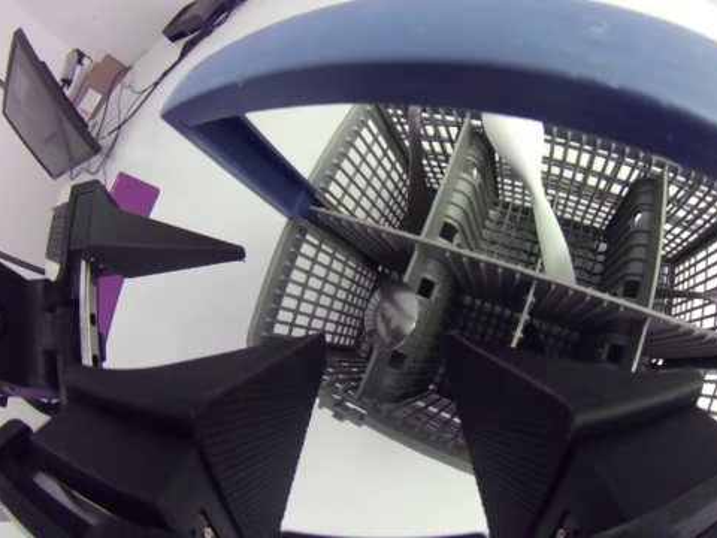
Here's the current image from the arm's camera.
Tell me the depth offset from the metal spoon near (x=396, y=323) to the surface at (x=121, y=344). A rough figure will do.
The gap is 28 cm.
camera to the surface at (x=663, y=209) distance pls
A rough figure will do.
Somewhere near 10 cm.
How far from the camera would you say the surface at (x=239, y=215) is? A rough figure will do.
35 cm.
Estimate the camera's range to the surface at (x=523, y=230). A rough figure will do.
Maybe 21 cm.
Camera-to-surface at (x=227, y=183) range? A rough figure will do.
38 cm.
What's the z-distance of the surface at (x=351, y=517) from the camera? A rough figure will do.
22 cm.
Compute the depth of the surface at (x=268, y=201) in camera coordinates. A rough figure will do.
Estimated at 14 cm.
